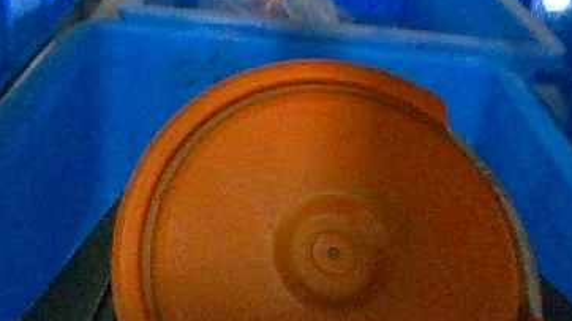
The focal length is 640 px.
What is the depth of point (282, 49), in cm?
47.8
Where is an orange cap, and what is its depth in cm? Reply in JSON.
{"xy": [321, 264], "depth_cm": 6.4}
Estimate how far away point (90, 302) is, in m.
0.065
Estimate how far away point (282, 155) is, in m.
0.066
